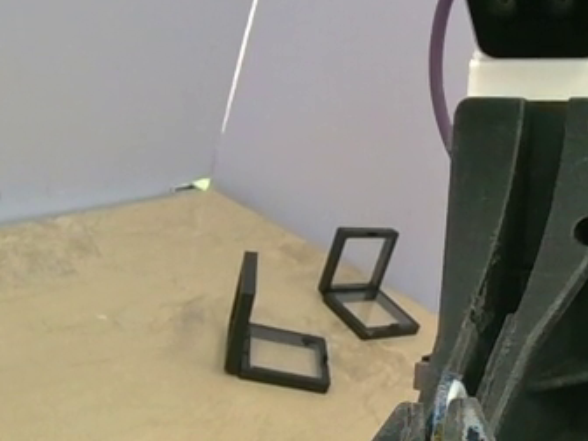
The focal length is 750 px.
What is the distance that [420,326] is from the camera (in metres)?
0.732

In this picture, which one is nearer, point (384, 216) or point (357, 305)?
point (357, 305)

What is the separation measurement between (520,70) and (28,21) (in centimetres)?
54.5

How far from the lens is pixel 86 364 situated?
1.817 ft

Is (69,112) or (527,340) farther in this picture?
(69,112)

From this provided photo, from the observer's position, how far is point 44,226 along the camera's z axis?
0.719 metres

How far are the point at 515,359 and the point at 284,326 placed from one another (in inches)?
19.99

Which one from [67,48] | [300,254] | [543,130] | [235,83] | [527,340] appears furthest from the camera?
[235,83]

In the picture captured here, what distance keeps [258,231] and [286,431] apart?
328mm

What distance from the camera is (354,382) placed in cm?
61.4

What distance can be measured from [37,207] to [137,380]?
27.6cm

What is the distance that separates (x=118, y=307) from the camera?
2.067ft

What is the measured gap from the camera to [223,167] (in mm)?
939

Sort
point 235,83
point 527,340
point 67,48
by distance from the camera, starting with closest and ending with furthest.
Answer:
point 527,340 < point 67,48 < point 235,83

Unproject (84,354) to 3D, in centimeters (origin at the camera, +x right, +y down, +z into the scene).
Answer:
(-14.0, 9.4, 56.4)

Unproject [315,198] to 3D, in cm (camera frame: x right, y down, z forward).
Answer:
(2.8, -2.4, 86.8)

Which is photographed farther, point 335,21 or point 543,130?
point 335,21

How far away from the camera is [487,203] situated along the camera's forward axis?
0.653 feet

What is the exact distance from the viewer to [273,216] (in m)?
0.907

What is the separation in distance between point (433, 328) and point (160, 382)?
0.293 metres

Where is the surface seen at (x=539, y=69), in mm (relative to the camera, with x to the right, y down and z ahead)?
(73, -46, 220)

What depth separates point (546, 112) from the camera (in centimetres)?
20.9

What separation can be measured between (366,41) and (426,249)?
224 mm
